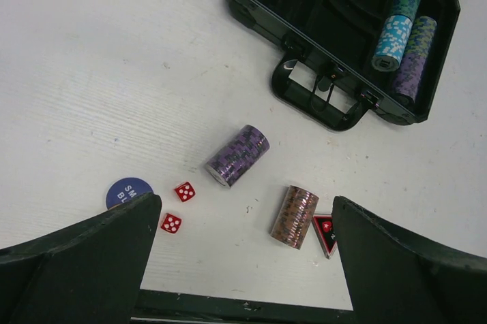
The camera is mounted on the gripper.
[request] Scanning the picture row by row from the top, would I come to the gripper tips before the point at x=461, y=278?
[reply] Yes.
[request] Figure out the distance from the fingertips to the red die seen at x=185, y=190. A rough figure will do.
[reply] About 19 cm.
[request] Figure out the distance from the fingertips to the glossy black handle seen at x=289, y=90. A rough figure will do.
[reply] About 24 cm.
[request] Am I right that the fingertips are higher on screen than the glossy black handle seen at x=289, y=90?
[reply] No.
